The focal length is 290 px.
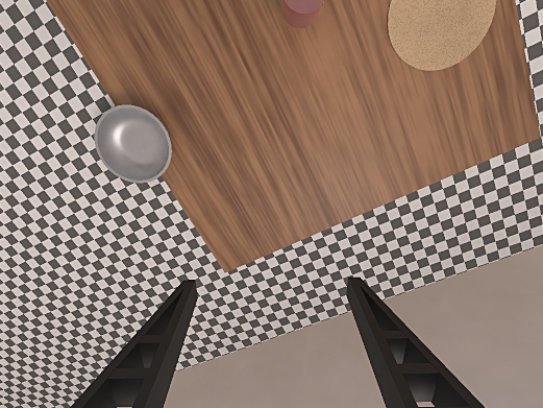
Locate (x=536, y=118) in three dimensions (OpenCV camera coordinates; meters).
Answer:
(0.274, -0.088, 0.306)

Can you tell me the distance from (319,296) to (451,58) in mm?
307

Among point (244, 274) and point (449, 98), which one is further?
point (244, 274)

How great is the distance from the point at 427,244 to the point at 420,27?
23.7 centimetres

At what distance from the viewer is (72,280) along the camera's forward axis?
1.302ft

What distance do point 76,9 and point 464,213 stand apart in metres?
0.465

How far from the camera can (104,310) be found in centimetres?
41.4

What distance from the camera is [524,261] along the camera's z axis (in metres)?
0.530

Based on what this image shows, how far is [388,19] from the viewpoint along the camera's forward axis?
0.275 meters

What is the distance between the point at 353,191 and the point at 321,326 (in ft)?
1.258

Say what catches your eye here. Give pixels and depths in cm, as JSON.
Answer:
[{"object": "coaster", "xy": [441, 10], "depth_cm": 27.2}, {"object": "bowl", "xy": [132, 143], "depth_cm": 32.4}]

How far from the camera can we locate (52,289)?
0.403 m

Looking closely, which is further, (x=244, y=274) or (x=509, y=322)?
(x=509, y=322)

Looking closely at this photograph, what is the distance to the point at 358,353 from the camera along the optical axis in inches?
20.36

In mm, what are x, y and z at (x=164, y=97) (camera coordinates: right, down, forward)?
(-114, -112, 309)

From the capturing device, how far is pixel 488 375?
15.71 inches

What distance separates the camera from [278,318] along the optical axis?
409 mm
